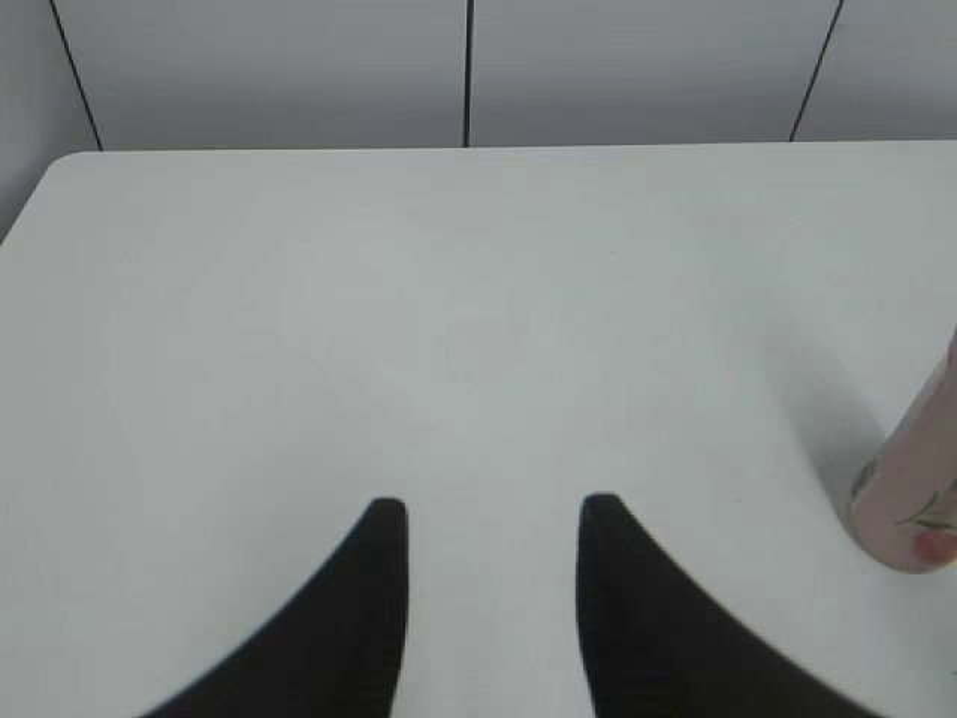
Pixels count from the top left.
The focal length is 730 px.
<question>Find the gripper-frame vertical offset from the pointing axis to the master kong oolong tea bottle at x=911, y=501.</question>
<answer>down by 14.4 centimeters</answer>
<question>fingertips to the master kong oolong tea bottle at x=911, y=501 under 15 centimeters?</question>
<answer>no</answer>
